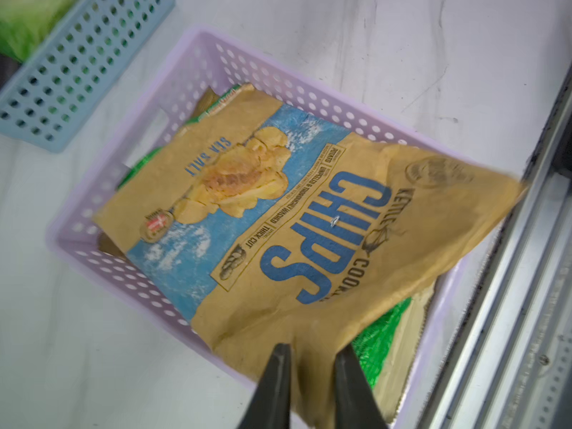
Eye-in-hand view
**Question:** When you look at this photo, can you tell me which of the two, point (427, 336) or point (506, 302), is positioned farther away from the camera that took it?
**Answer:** point (506, 302)

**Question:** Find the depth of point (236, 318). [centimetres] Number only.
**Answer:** 15.8

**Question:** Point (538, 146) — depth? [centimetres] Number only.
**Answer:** 28.9

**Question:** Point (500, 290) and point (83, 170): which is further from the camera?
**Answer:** point (83, 170)

